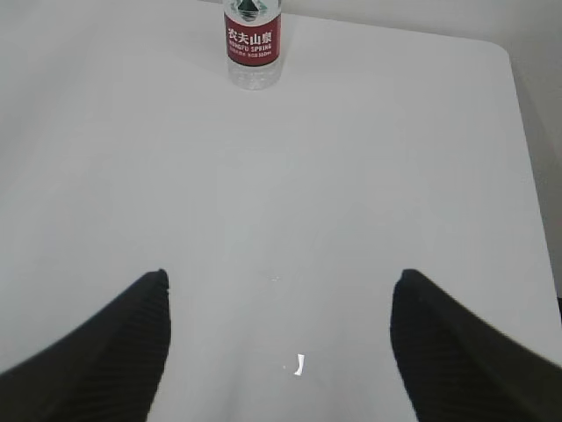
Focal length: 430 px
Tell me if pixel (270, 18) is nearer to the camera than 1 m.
Yes.
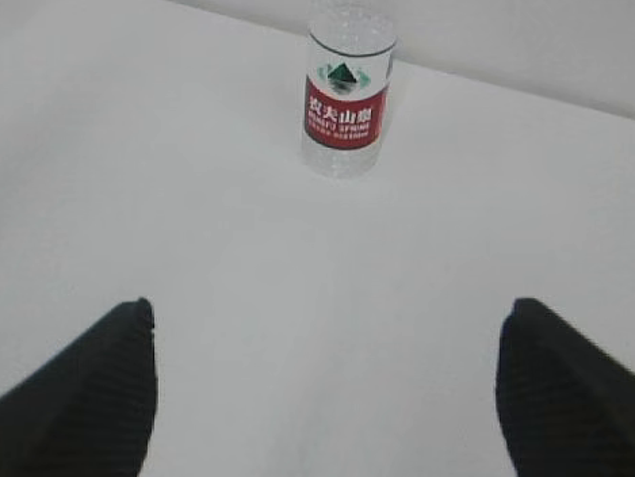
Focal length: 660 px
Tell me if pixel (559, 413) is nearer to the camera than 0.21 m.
Yes.
